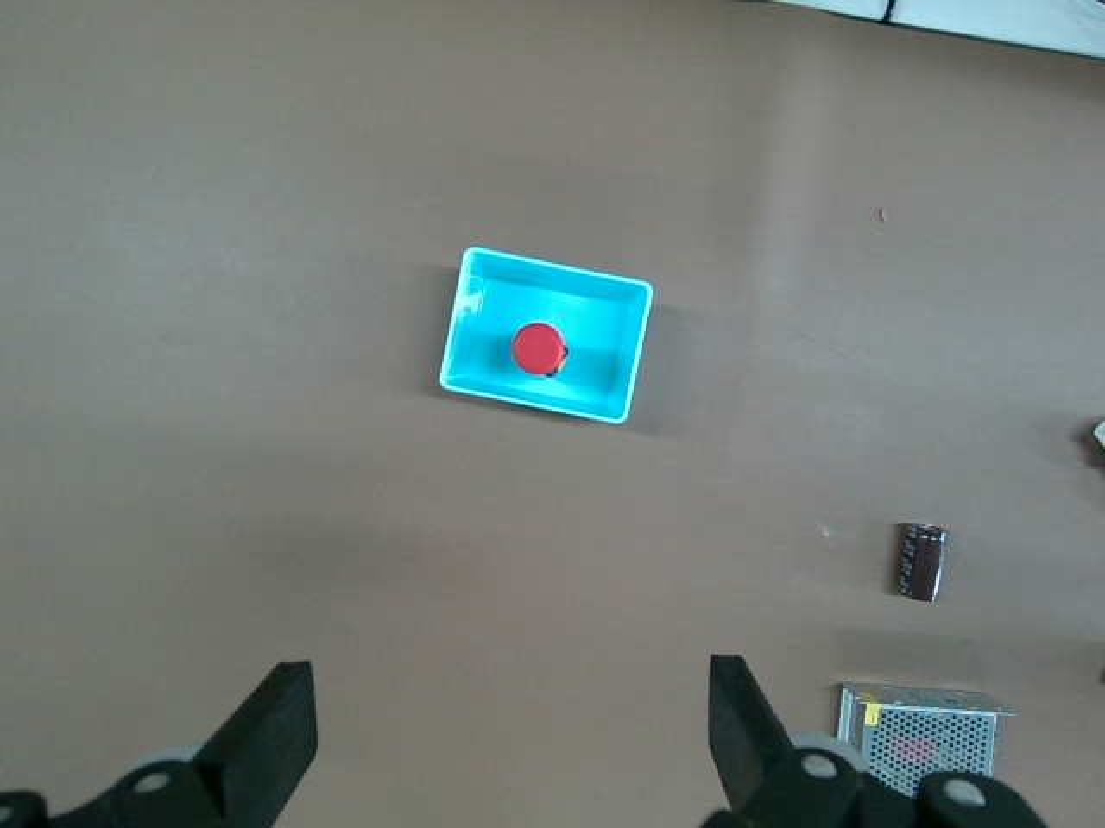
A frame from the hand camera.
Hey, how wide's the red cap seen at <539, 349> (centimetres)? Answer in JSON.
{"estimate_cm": 4.0}
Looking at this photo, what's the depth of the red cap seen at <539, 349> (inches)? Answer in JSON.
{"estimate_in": 19.6}
